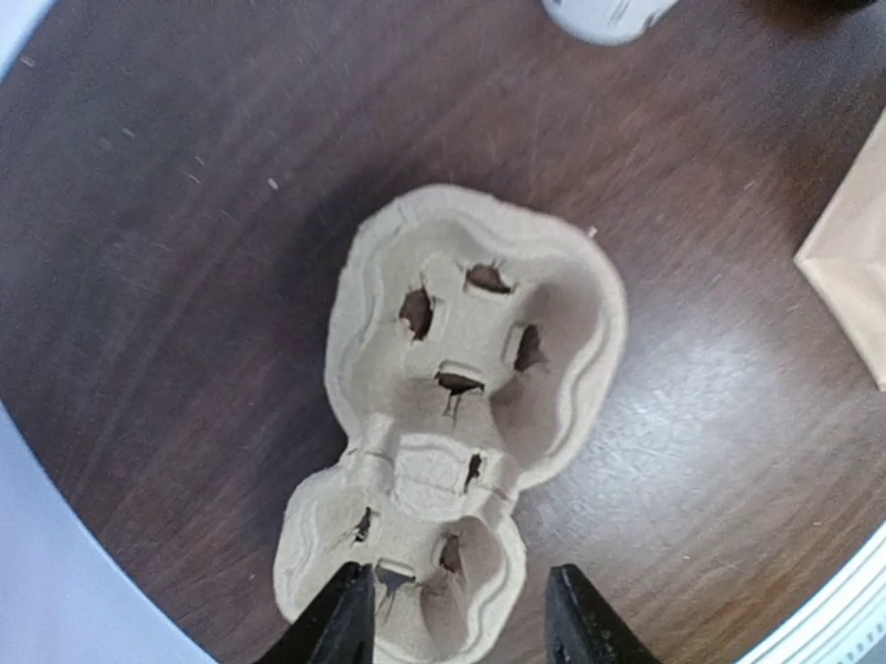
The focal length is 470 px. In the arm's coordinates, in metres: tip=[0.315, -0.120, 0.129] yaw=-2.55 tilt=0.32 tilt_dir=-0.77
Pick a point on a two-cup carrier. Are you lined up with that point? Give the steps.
Two-cup carrier: at (469, 372)
Going straight down, the gripper lands at: (475, 456)
Gap right in the image ≈ -0.003 m
Gap up in the image ≈ 0.027 m
Image right, in the arm's axes = (cos(yaw), sin(yaw)) = (cos(-2.55), sin(-2.55)) = (-0.830, -0.558)
Image up, in the arm's axes = (-sin(yaw), cos(yaw)) = (0.558, -0.830)
Move = gap right × image right + gap up × image up = -0.003 × (-0.830, -0.558) + 0.027 × (0.558, -0.830) = (0.018, -0.021) m
Target = tip + move = (0.315, -0.120) + (0.018, -0.021) = (0.333, -0.141) m
Distance to move = √(0.018² + (-0.021)²) = 0.028 m
Lined up (within 0.02 m)? 0.028 ≥ 0.02, so no
